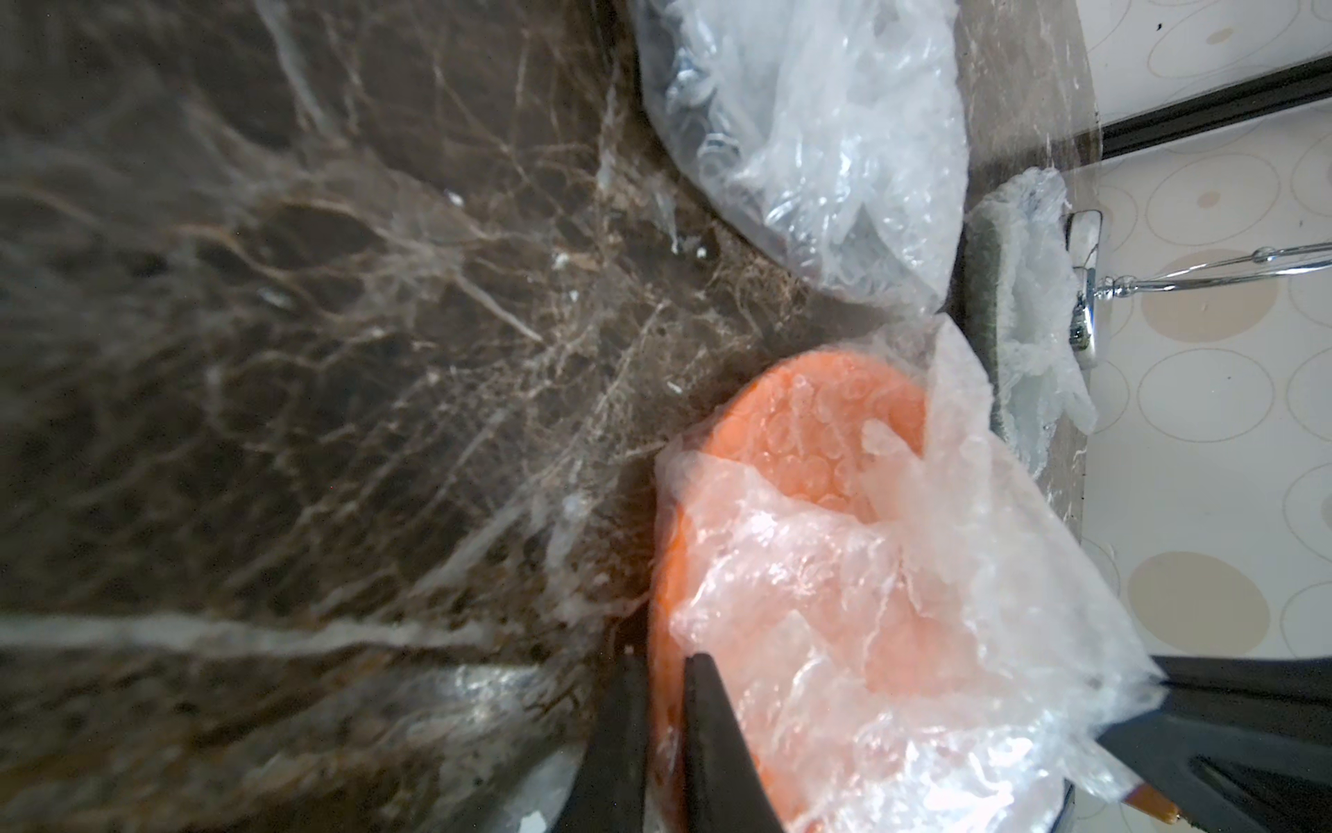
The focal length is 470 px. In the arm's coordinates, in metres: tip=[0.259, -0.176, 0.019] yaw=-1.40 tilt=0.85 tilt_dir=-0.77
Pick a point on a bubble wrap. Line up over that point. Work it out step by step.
Bubble wrap: at (802, 99)
Where the gripper would land: (626, 659)
Error right in the picture: about 0.022 m
Error up in the picture: about 0.110 m
Picture right, in the arm's axes = (cos(yaw), sin(yaw)) = (cos(-1.40), sin(-1.40)) = (0.170, -0.985)
Picture up, in the arm's axes = (-sin(yaw), cos(yaw)) = (0.985, 0.170)
Move = error right * picture right + error up * picture up = 0.022 * (0.170, -0.985) + 0.110 * (0.985, 0.170) = (0.112, -0.003) m
New position = tip + move = (0.259, -0.176) + (0.112, -0.003) = (0.371, -0.179) m
Distance to move = sqrt(0.112^2 + (-0.003)^2) = 0.112 m
Lined up before the move (within 0.02 m)? 0.112 >= 0.02, so no
